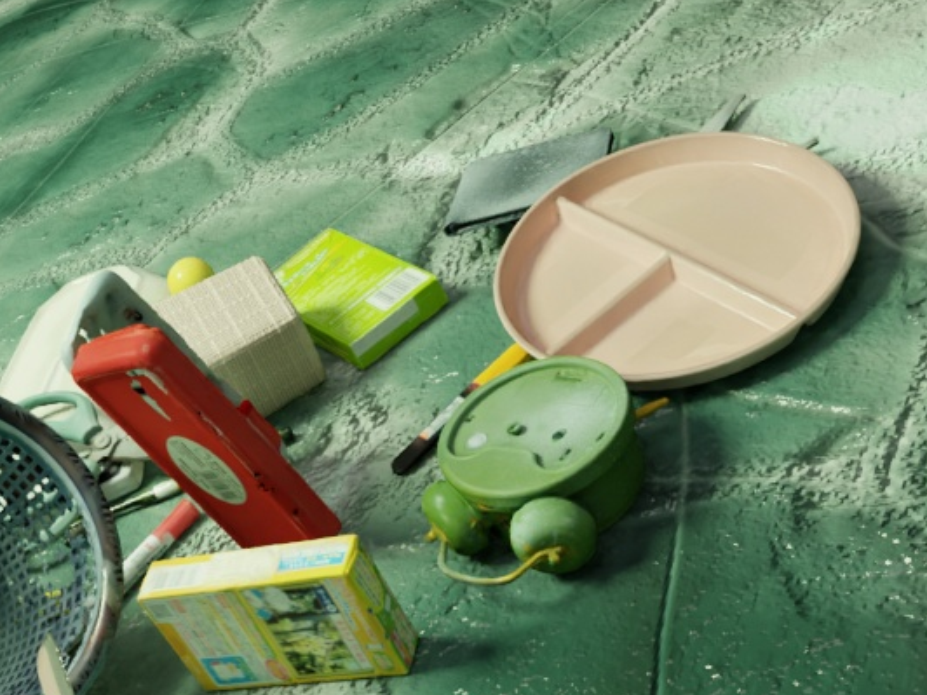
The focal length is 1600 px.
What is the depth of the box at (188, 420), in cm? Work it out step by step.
Edges: (83, 308), (310, 539)
Physical size across the line of sight ≈ 20.2 cm
Size in the image = √((310 − 83)² + (539 − 308)²) = 324 px
Distance from the camera = focal length × physical size / size in the image = 1600 × 20.2 / 324 = 99.8 cm
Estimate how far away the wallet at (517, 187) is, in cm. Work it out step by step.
Edges: (453, 195), (609, 152)
Physical size across the line of sight ≈ 12.0 cm
Size in the image = √((609 − 453)² + (195 − 152)²) = 162 px
Distance from the camera = focal length × physical size / size in the image = 1600 × 12.0 / 162 = 118.5 cm
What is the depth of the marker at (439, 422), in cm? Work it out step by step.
Edges: (392, 473), (524, 348)
Physical size across the line of sight ≈ 11.8 cm
Size in the image = √((524 − 392)² + (473 − 348)²) = 182 px
Distance from the camera = focal length × physical size / size in the image = 1600 × 11.8 / 182 = 103.7 cm
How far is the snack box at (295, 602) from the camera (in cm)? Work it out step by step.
Edges: (151, 621), (396, 598)
Physical size across the line of sight ≈ 14.0 cm
Size in the image = √((396 − 151)² + (621 − 598)²) = 246 px
Distance from the camera = focal length × physical size / size in the image = 1600 × 14.0 / 246 = 91.1 cm
